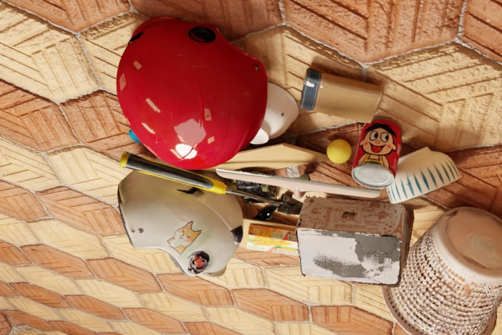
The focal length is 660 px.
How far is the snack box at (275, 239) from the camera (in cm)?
138.8
